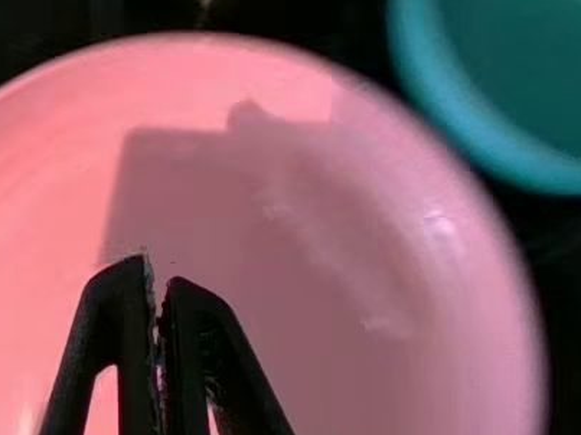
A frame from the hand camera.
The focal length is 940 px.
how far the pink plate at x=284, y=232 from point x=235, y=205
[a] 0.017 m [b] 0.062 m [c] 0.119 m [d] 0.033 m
a
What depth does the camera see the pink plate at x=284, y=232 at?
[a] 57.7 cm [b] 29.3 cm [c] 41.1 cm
b
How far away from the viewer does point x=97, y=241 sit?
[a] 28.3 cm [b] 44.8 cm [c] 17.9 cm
a
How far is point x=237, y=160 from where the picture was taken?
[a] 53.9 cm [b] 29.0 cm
b
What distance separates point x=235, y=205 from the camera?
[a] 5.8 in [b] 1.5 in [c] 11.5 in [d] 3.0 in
c
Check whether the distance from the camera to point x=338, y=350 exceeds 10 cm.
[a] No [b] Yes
b
